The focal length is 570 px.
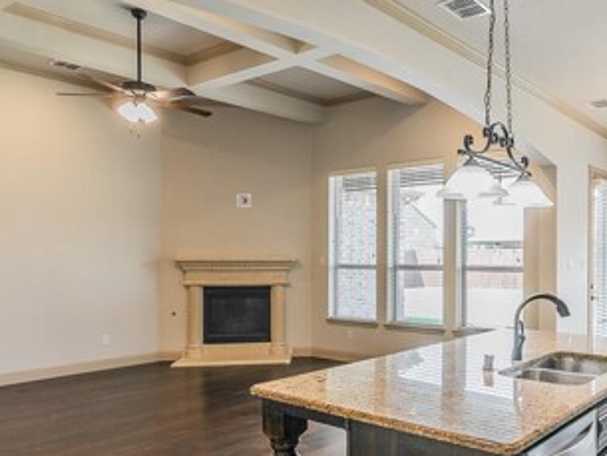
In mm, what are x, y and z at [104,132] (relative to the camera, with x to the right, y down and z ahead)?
(-2288, -1125, 7455)

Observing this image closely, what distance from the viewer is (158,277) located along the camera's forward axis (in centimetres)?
779

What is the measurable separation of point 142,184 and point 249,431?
4032 mm

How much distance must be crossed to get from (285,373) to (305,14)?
185 inches

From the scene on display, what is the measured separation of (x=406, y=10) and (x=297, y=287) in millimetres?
4998

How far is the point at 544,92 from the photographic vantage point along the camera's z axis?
4994 millimetres

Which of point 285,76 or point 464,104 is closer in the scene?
point 464,104

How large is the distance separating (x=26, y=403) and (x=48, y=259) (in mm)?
1735

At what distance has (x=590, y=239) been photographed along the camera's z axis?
230 inches

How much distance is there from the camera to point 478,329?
6.31m

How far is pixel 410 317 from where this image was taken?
23.1ft

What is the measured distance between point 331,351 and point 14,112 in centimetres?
456

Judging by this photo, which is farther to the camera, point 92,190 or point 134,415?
point 92,190

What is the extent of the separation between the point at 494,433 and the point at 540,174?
14.3 feet

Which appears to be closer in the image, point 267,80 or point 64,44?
point 64,44

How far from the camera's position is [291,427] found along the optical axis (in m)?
2.19

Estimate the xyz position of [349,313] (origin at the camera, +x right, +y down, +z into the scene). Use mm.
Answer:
(666, 1175, 7685)

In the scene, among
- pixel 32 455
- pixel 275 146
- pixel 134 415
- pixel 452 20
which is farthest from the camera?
pixel 275 146

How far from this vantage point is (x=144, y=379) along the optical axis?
671 centimetres

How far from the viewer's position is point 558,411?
1760 mm

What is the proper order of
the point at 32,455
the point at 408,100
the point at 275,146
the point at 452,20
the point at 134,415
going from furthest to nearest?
the point at 275,146
the point at 408,100
the point at 134,415
the point at 32,455
the point at 452,20

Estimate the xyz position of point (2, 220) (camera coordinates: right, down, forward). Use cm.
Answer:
(-307, -6, 673)

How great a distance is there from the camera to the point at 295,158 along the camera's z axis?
320 inches
